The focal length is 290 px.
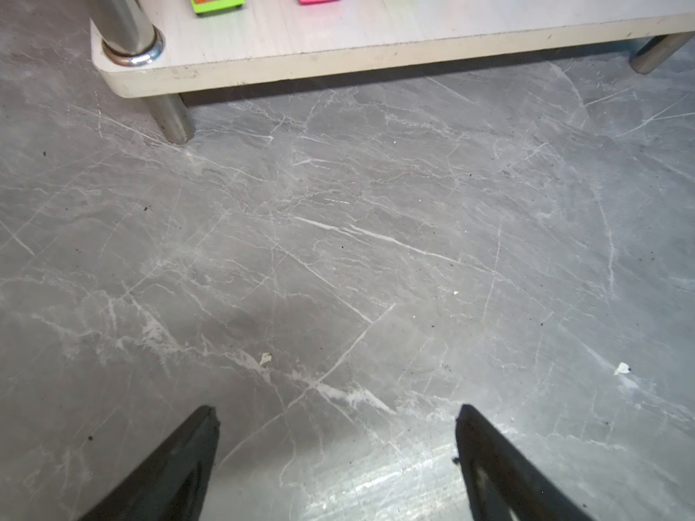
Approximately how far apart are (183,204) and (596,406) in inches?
12.24

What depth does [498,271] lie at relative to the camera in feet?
0.729

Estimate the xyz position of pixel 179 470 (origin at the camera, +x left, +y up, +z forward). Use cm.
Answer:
(3.9, -4.6, 6.8)

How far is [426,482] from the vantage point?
0.175 m

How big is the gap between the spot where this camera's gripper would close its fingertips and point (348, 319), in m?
0.099

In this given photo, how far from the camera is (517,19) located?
20.5 centimetres

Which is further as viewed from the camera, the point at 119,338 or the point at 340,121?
the point at 340,121

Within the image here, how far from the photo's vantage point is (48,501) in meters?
0.146

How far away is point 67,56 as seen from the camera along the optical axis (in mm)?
219

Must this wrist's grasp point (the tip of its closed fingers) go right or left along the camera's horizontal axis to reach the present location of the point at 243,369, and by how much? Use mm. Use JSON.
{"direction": "left", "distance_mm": 60}

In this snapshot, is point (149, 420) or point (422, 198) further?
point (422, 198)

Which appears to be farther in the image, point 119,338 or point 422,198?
point 422,198

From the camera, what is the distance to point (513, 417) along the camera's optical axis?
193mm

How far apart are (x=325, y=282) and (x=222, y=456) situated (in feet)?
0.361

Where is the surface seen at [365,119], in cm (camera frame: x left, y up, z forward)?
(-1.4, 11.1, 24.3)

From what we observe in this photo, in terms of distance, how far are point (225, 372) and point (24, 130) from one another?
216 millimetres

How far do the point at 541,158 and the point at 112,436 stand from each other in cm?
36.1

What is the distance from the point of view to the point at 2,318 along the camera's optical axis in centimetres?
16.4

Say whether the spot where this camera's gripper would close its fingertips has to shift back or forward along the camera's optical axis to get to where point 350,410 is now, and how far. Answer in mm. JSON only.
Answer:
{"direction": "forward", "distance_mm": 84}

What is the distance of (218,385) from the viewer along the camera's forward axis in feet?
0.565

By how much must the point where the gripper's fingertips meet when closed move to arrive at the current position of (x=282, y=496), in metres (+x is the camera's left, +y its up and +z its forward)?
(0.033, -0.073, 0.066)

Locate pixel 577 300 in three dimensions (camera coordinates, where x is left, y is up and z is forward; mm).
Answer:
(-172, -28, 225)

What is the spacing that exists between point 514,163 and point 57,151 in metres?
0.351

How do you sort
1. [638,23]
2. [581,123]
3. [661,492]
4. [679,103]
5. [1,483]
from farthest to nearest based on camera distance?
1. [679,103]
2. [581,123]
3. [638,23]
4. [661,492]
5. [1,483]

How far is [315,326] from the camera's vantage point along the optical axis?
7.49 inches

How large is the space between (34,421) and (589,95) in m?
0.491

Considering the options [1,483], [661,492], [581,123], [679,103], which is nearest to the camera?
[1,483]
